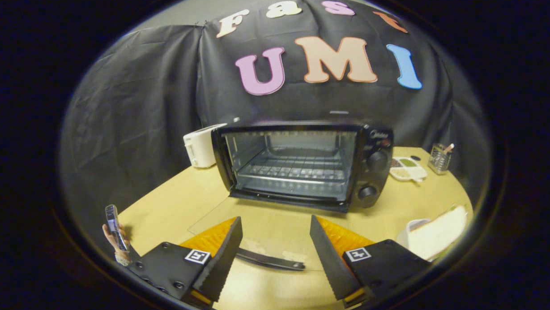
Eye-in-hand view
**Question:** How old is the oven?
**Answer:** Can't tell from the photo.

**Question:** How far does the camera sit from the white pop-up toaster near (201, 148)? A rough figure will do.
**Answer:** about 54 cm

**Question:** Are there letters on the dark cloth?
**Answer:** Yes, there are colorful letters on the dark cloth.

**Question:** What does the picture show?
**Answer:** A fisheye view shows a gripper in front of a black toaster oven on a light table, with colorful letters on a dark cloth behind it.

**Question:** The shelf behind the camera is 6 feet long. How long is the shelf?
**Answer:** 6 feet

**Question:** Check which of pixel (231, 138) and the black toaster oven near (373, 146) is farther from the camera.
**Answer:** pixel (231, 138)

